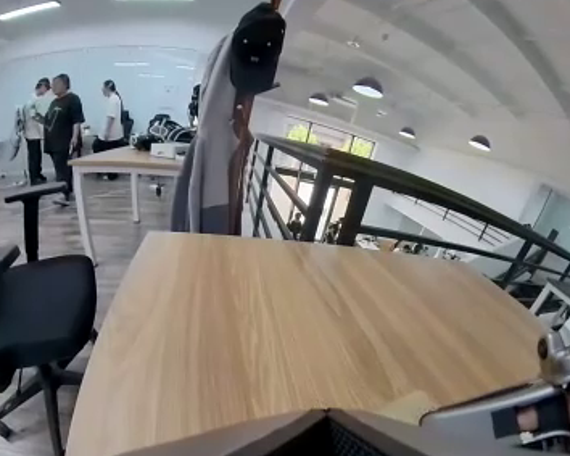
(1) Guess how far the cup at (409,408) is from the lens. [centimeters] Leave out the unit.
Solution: 22.1
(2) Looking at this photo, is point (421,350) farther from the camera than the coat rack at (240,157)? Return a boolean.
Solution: false
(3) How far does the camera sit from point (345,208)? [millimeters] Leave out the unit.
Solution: 871
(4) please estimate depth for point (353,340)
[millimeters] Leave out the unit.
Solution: 338
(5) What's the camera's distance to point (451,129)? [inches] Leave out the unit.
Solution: 227.0
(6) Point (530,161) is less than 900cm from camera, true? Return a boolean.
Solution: true
